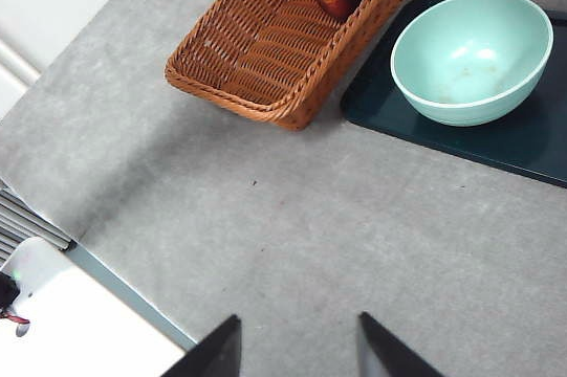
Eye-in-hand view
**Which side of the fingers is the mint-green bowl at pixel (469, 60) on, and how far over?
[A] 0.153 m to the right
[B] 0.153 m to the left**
[A] 0.153 m to the right

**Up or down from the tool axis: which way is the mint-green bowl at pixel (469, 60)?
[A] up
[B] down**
[A] up

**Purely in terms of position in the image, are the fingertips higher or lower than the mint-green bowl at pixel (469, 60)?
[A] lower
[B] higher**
[A] lower

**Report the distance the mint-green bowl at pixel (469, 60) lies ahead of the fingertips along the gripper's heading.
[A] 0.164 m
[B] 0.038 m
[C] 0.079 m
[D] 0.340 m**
[D] 0.340 m

